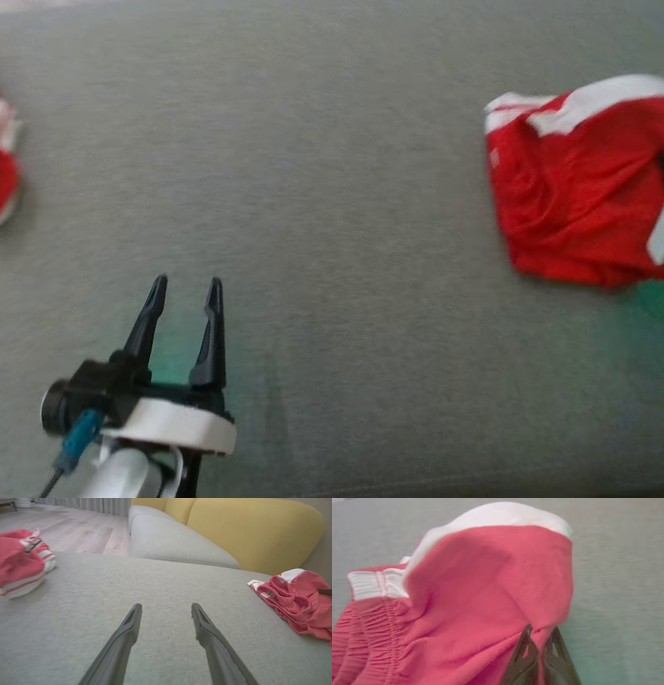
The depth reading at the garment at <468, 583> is 12.7 cm.
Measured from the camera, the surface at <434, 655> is 13.2 cm away.
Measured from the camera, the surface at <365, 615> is 14.6 cm away.
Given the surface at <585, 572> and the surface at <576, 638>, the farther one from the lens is the surface at <585, 572>.
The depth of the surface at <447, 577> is 13.0 cm.
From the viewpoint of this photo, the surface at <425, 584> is 13.7 cm away.
